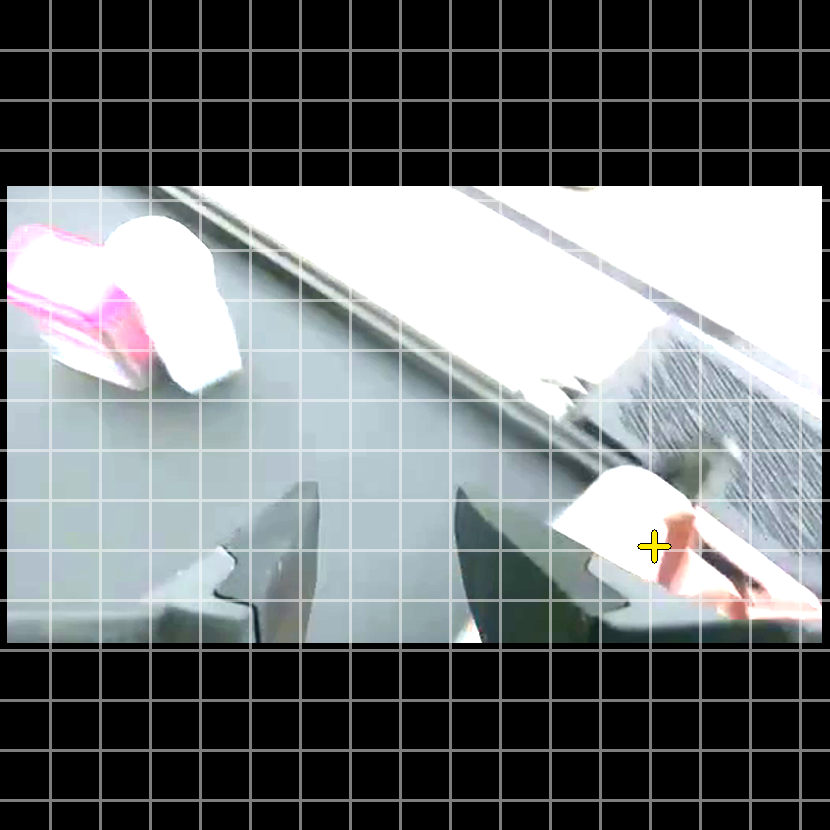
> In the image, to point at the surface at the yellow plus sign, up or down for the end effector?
down
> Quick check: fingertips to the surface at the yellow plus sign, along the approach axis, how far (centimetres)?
8.5 centimeters
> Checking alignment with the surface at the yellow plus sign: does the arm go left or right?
right
